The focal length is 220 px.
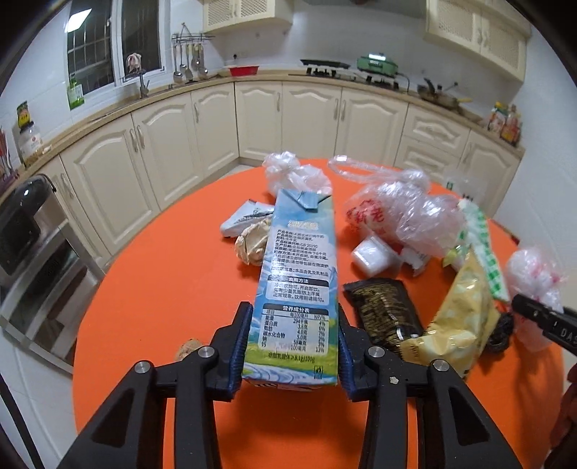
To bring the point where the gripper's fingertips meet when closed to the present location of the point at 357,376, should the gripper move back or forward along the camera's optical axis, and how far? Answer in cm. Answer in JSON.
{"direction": "back", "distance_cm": 5.4}

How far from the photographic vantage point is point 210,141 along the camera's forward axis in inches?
53.40

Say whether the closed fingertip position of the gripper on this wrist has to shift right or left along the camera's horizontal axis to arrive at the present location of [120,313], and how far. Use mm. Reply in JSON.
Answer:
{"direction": "left", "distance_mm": 148}

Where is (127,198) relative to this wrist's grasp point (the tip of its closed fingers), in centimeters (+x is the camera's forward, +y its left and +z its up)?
(82.4, 82.4, 31.0)

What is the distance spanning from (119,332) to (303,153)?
1398 mm

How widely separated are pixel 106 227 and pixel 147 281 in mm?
1052

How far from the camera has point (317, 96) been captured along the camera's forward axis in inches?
41.52

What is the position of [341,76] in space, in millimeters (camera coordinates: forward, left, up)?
(1033, -306, 1017)

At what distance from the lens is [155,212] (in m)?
1.170

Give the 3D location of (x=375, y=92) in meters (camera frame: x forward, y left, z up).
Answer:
(0.903, -0.439, 0.807)

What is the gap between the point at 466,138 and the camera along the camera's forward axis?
0.813m

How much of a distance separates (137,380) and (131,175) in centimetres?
121.1

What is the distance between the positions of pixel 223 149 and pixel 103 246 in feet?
3.454

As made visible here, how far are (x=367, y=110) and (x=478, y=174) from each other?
70.5 cm

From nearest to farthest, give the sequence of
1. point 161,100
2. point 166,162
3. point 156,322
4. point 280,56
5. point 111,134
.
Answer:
point 156,322 → point 111,134 → point 161,100 → point 166,162 → point 280,56

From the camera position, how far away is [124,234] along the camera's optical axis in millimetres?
1007

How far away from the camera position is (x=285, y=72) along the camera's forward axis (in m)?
1.308

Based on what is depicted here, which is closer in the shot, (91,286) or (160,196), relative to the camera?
(91,286)

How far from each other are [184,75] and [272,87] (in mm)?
909

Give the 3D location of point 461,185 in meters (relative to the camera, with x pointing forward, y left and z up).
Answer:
(0.991, -0.959, 0.370)

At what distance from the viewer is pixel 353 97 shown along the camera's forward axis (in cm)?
98.3

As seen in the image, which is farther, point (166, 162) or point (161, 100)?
point (166, 162)

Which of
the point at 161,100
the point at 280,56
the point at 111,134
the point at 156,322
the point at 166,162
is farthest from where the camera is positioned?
the point at 280,56

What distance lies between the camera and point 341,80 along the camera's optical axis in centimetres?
93.6

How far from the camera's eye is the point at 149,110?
843 millimetres

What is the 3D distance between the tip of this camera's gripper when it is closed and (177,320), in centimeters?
9.3
